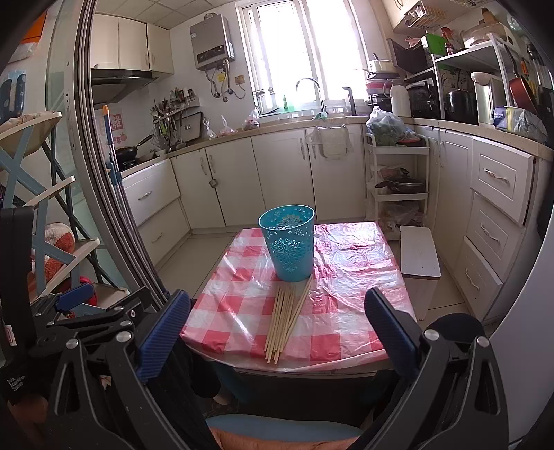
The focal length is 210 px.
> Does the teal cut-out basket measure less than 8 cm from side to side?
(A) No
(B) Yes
A
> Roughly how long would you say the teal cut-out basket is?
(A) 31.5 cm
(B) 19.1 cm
B
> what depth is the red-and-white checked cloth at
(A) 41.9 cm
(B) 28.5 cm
A
